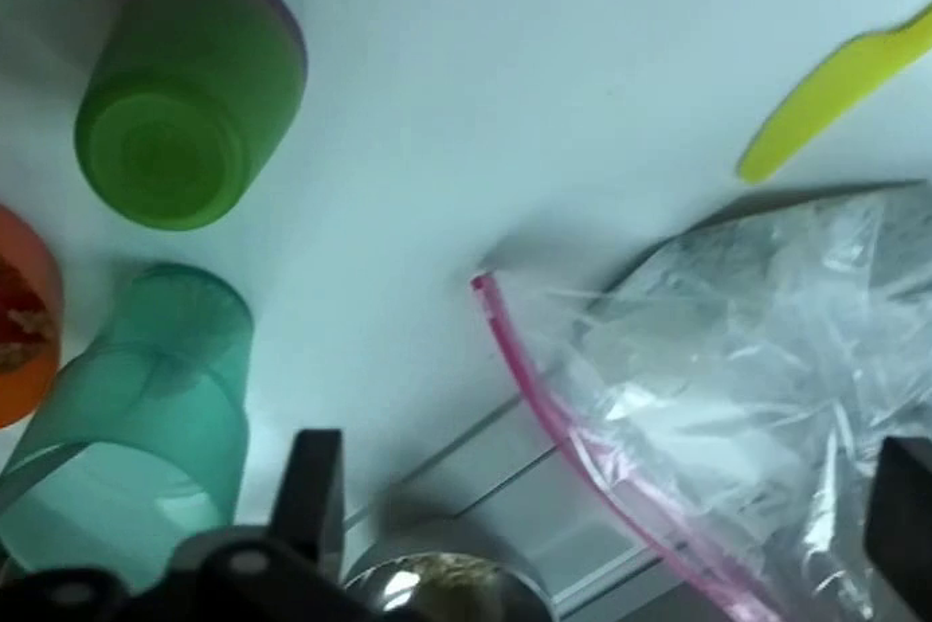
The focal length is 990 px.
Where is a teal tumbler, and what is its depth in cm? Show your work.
Position in the image: (163, 362)
Edges: (54, 384), (238, 492)
Size in pixels = sqrt((238 - 54)^2 + (492 - 384)^2) = 213 px
Real size: about 8.4 cm
Depth = focal length * real size / size in pixels = 990 * 8.4 / 213 = 39.0 cm
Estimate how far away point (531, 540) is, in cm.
55.1
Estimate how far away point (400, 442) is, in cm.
51.4
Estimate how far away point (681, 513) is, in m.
0.45
